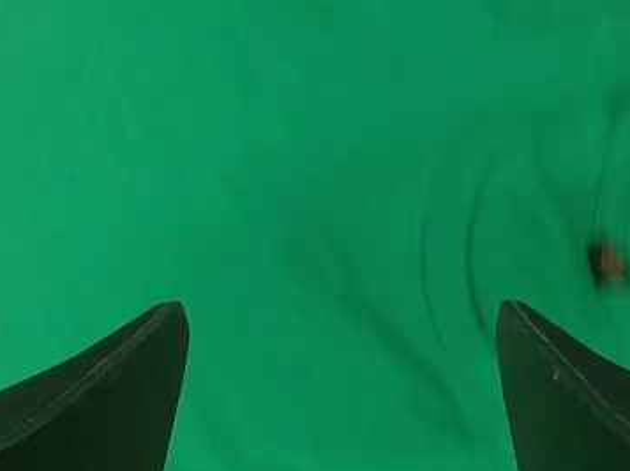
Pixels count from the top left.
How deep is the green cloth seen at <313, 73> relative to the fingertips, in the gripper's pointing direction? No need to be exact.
around 6 inches

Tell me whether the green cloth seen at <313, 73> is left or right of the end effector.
left

